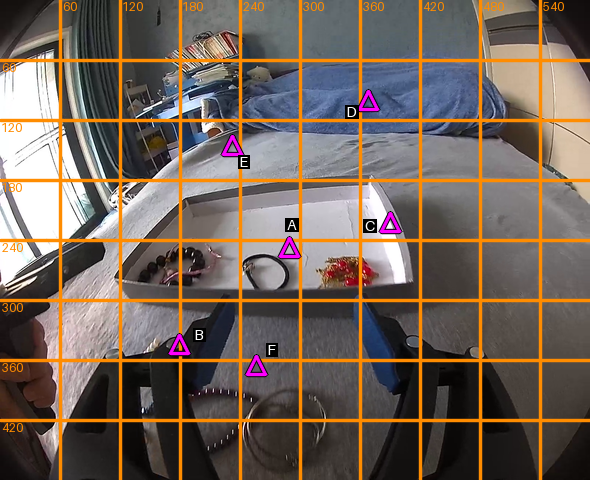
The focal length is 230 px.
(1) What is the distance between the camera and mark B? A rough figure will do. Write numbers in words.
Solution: seven centimetres
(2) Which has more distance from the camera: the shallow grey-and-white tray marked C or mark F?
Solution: the shallow grey-and-white tray marked C
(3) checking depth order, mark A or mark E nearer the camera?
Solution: mark A
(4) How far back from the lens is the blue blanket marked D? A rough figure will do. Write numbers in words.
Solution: seventy-four centimetres
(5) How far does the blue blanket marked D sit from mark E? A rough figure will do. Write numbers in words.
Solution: fifty-seven centimetres
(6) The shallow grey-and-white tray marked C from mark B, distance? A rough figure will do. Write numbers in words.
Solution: twenty centimetres
